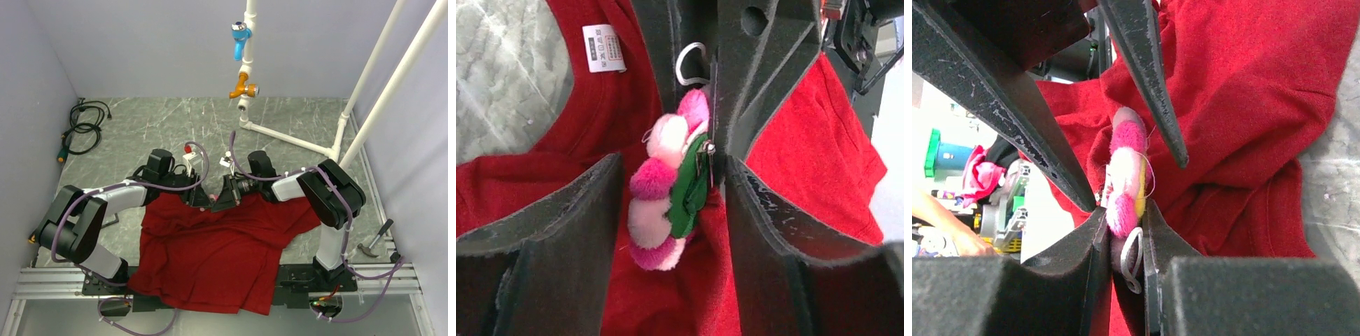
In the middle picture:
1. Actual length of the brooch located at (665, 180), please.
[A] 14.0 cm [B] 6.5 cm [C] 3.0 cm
[B] 6.5 cm
